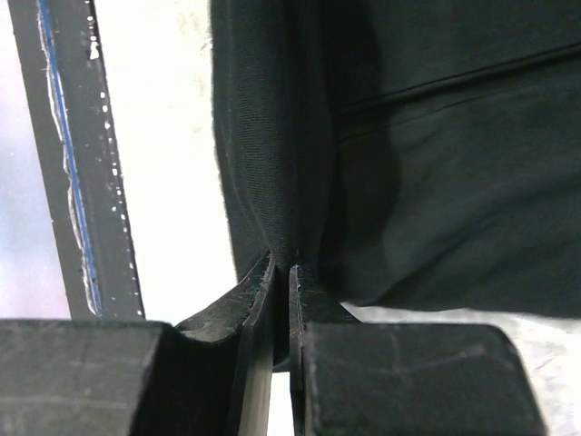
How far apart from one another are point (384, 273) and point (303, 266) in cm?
6.7

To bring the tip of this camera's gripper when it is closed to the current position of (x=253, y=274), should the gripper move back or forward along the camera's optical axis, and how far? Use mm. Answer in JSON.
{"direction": "back", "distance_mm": 35}

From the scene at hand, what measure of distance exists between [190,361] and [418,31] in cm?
16.1

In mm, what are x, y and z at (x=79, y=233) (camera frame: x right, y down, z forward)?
(-206, 17, 333)

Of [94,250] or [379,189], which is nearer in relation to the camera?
[379,189]

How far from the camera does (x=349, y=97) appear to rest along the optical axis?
0.570 feet

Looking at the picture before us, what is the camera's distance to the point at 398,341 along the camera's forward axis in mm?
33

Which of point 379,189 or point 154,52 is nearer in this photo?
point 379,189

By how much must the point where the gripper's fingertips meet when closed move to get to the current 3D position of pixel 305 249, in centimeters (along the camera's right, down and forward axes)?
(0.8, -0.5, 0.1)

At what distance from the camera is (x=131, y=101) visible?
0.901 feet

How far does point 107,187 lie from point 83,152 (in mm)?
43

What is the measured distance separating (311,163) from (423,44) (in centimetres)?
7.0

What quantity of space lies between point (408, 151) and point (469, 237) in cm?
4.7

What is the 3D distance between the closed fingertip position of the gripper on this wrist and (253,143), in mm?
51

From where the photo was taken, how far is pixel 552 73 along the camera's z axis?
0.426ft

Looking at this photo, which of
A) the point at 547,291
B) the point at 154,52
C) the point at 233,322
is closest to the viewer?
the point at 233,322

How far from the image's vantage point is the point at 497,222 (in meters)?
0.148

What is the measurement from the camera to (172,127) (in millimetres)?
255

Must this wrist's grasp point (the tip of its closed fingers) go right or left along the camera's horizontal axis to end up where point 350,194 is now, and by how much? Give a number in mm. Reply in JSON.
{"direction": "right", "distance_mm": 32}

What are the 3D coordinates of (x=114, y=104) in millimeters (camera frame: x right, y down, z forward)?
(-147, -90, 285)

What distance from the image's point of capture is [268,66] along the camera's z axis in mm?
148

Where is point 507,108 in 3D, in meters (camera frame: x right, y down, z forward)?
(0.083, -0.043, 0.140)

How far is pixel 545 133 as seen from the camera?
135 millimetres

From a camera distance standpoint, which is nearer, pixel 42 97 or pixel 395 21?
pixel 395 21

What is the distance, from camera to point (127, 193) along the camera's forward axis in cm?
29.3

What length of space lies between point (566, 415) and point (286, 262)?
11.3 centimetres

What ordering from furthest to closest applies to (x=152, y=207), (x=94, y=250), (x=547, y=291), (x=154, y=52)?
1. (x=94, y=250)
2. (x=152, y=207)
3. (x=154, y=52)
4. (x=547, y=291)
